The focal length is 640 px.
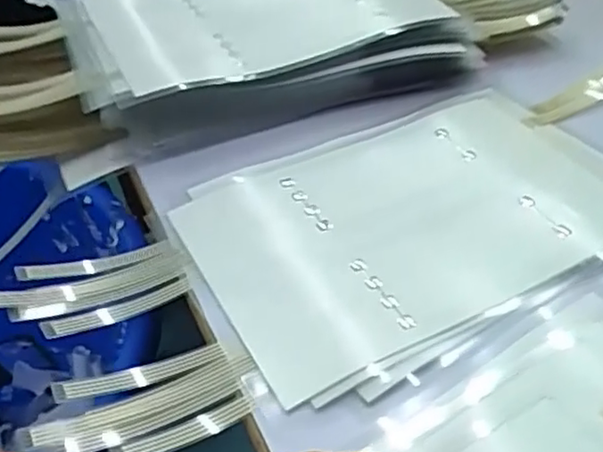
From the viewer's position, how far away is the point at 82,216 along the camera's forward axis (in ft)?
2.350

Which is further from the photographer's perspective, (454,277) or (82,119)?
(82,119)

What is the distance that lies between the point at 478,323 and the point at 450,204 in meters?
0.096

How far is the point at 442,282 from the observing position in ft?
1.186

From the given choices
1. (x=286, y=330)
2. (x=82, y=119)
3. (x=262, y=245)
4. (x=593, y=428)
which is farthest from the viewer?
(x=82, y=119)

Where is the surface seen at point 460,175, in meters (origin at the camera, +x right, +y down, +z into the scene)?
(0.106, -0.034, 0.425)

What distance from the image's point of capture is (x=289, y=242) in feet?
1.298

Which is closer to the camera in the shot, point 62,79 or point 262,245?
point 262,245

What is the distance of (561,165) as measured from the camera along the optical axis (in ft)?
1.438

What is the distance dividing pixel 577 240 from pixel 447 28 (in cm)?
21.3

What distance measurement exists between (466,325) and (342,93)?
22.0cm

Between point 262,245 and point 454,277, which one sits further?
point 262,245

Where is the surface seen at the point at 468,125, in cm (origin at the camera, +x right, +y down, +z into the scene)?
(12.3, -7.3, 46.8)

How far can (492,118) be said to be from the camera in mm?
480

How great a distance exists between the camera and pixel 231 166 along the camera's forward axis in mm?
445

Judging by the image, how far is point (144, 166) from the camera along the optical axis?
17.77 inches

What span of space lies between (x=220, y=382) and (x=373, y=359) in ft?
0.257

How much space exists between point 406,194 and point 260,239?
10.0 cm

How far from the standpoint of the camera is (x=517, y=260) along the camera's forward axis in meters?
0.370

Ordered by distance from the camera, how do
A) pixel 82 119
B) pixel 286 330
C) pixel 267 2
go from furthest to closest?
1. pixel 267 2
2. pixel 82 119
3. pixel 286 330

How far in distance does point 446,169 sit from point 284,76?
5.17 inches

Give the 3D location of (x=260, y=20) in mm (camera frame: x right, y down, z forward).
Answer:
(-39, -202, 649)

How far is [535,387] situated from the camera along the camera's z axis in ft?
0.999
